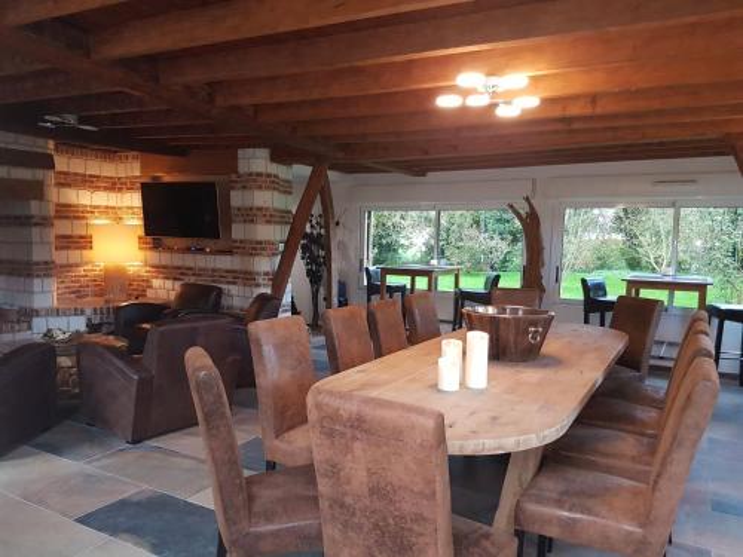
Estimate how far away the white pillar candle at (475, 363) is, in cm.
217.4
